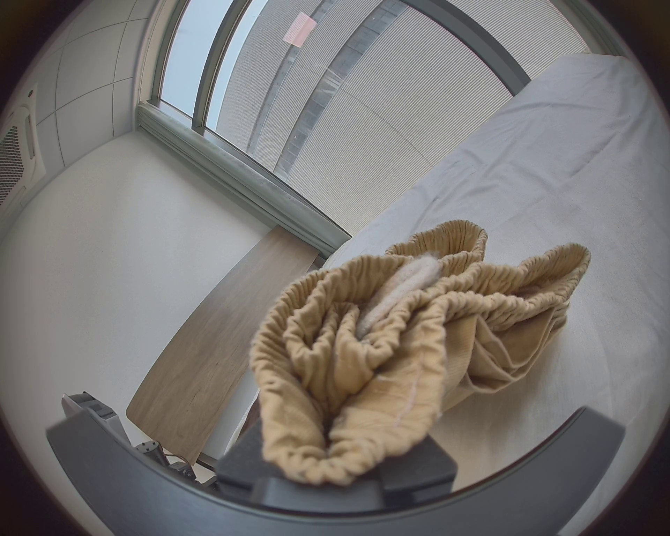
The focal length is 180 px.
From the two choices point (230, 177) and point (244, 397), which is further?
point (230, 177)

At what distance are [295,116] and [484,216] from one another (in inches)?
46.30

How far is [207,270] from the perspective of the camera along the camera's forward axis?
0.958 meters

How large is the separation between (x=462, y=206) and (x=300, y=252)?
42.94 inches

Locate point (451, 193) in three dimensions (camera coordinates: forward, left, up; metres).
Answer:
(0.434, -0.330, 0.210)

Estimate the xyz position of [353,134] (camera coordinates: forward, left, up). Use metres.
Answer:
(0.885, -0.108, 0.761)

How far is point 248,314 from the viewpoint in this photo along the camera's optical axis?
3.002ft

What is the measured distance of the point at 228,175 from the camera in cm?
109.7

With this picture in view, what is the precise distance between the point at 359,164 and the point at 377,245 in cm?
61.2

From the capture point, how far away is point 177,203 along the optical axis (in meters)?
1.017

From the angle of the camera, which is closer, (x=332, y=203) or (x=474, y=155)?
(x=474, y=155)

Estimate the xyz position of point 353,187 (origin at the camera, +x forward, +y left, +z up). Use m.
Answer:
(1.093, -0.123, 0.516)

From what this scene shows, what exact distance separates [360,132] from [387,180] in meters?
0.322

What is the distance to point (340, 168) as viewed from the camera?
1.044 meters

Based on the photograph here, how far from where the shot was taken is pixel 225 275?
3.295 ft

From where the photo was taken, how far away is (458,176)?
451 millimetres

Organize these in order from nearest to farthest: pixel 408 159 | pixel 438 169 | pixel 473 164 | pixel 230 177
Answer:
pixel 473 164 < pixel 438 169 < pixel 408 159 < pixel 230 177

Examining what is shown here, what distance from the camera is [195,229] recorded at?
3.372 feet

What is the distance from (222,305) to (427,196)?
3.526 feet

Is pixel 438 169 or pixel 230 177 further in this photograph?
pixel 230 177

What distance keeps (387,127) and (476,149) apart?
1.810 ft

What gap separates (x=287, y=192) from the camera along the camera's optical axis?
3.870 ft

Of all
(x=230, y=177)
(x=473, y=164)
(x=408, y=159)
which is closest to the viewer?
(x=473, y=164)
